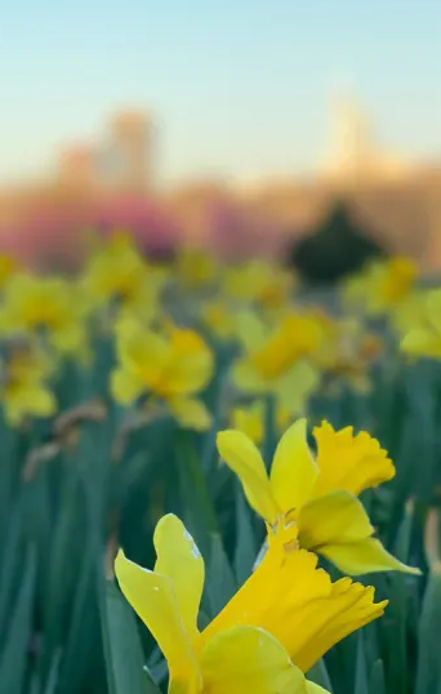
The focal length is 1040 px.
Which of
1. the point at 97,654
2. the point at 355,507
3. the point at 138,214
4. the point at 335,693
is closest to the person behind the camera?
the point at 355,507

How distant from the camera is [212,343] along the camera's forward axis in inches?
112

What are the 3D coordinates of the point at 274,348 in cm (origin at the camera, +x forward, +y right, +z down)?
(154, 8, 0)

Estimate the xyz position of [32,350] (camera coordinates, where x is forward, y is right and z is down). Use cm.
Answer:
(204, -37, 1)

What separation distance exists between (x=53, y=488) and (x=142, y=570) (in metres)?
1.12

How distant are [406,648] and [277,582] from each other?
0.43m

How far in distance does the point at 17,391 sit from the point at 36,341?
0.51m

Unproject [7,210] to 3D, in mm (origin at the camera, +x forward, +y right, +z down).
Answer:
(10363, -2124, -1355)

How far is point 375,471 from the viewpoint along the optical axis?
559mm

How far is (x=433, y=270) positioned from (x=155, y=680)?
12.6 meters

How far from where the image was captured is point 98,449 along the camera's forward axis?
1194 millimetres

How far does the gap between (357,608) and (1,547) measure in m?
0.84

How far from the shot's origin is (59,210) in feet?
31.8

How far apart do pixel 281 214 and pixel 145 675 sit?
42.7 ft

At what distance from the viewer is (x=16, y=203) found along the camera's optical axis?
1028 centimetres

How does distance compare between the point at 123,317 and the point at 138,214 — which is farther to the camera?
the point at 138,214

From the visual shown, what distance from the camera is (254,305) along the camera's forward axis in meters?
3.27

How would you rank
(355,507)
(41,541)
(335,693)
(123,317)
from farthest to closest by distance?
(123,317)
(41,541)
(335,693)
(355,507)

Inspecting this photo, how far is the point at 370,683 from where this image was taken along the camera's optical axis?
1.98ft

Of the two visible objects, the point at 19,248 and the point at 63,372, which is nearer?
the point at 63,372

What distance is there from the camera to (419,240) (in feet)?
47.3

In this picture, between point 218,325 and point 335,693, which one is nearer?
point 335,693

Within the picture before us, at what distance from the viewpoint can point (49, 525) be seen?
1179 mm
